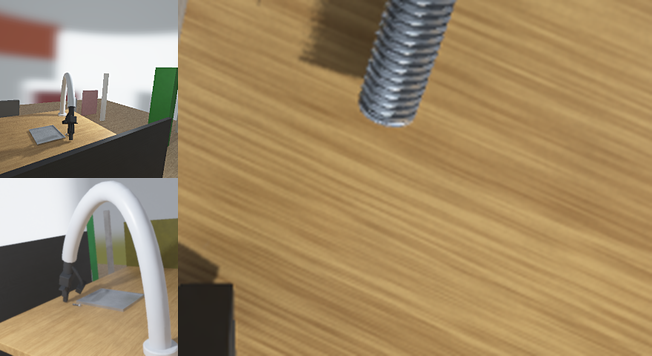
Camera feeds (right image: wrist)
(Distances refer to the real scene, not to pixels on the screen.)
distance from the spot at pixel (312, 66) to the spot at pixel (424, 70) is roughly 2 centimetres
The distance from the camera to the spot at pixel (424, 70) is 8 centimetres.
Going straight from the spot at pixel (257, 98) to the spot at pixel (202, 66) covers 1 centimetre.
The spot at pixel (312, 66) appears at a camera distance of 9 centimetres.
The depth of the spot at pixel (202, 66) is 9 centimetres.
